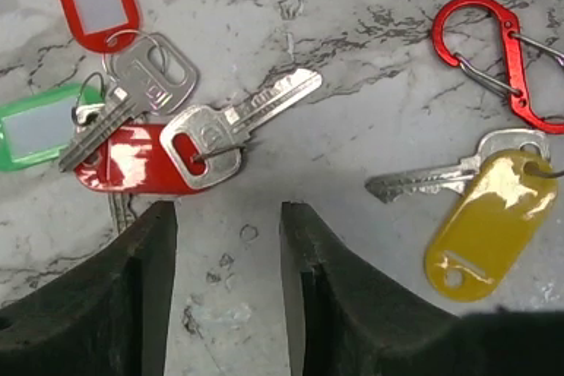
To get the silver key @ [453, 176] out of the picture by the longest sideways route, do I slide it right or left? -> left
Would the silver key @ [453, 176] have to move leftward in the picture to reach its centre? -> yes
